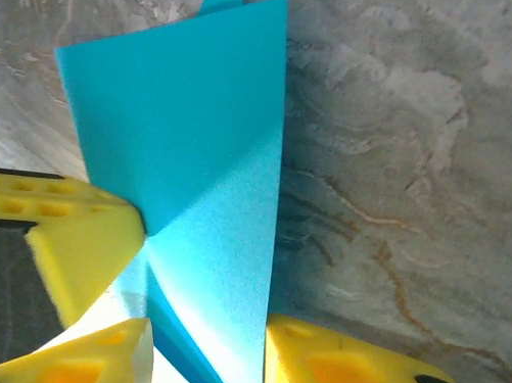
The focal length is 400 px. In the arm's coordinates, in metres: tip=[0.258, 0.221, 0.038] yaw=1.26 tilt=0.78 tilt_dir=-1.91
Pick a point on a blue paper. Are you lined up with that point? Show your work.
Blue paper: pixel (177, 103)
Where the gripper would land, going straight down: (260, 290)
Error right in the picture ≈ -0.028 m
Error up in the picture ≈ 0.047 m
Picture right, in the arm's axes = (cos(yaw), sin(yaw)) = (cos(1.26), sin(1.26)) = (0.306, 0.952)
Picture up, in the arm's axes = (-sin(yaw), cos(yaw)) = (-0.952, 0.306)
Move = error right × picture right + error up × picture up = -0.028 × (0.306, 0.952) + 0.047 × (-0.952, 0.306) = (-0.053, -0.012) m
Goal = tip + move = (0.258, 0.221) + (-0.053, -0.012) = (0.205, 0.209) m
Distance to move = √((-0.053)² + (-0.012)²) = 0.054 m
Lined up (within 0.02 m)? 0.054 ≥ 0.02, so no
